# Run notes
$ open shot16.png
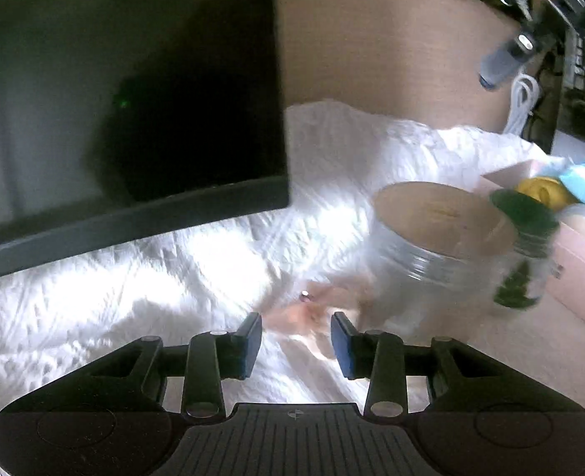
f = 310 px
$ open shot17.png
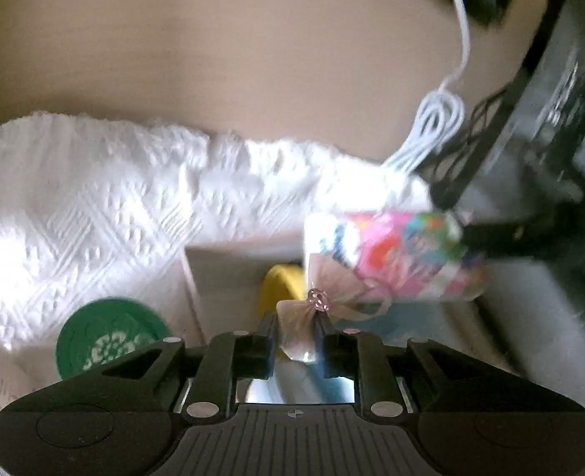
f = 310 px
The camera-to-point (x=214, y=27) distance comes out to two hundred ten millimetres.
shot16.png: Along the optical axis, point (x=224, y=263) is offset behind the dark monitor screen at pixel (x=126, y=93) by ninety-nine millimetres.
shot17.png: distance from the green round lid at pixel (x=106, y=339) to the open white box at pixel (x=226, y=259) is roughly one hundred seven millimetres
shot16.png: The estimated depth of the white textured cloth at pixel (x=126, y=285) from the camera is one hundred eighty-five millimetres.
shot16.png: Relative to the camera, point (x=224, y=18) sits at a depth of one hundred nine millimetres.
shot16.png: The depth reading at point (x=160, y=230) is one hundred forty-four millimetres.
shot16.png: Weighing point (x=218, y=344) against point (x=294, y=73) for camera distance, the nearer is point (x=218, y=344).
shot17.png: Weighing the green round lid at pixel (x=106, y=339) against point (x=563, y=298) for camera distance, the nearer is the green round lid at pixel (x=106, y=339).
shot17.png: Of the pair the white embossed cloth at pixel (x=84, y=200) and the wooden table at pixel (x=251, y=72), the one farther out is the wooden table.
